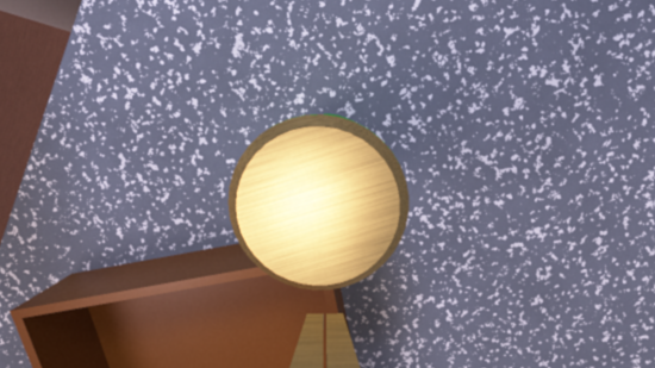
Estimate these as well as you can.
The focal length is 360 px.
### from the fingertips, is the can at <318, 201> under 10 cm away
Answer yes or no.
yes

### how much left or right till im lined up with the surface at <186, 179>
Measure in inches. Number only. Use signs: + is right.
-3.8

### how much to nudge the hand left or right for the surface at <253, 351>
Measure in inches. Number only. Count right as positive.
-2.2

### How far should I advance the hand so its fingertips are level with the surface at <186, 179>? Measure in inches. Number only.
6.1

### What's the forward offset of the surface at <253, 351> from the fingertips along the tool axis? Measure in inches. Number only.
5.7

